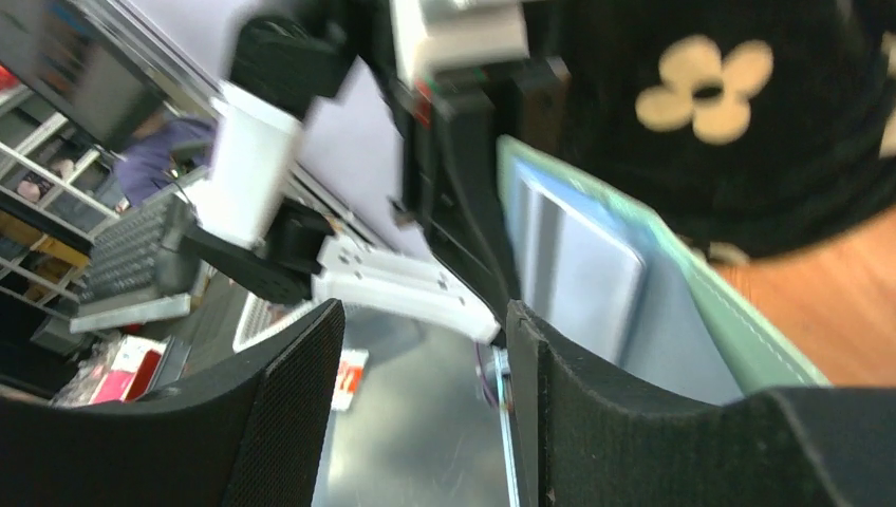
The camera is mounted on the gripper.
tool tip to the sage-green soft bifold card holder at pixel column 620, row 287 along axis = 1.4cm
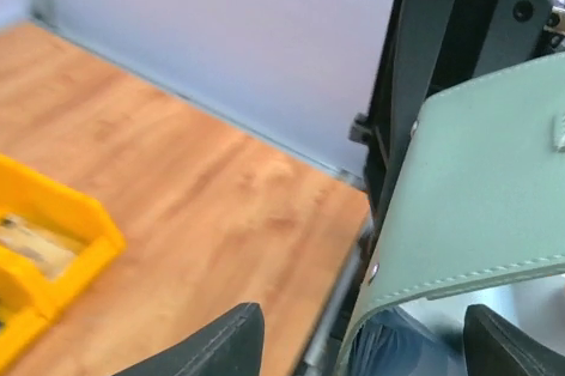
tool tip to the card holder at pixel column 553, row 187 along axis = 0.9cm
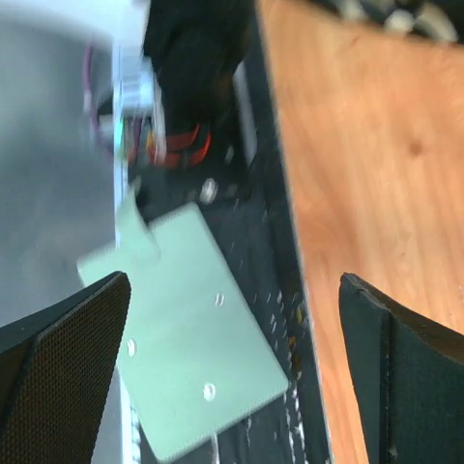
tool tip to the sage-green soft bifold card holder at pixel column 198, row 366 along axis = 3.7cm
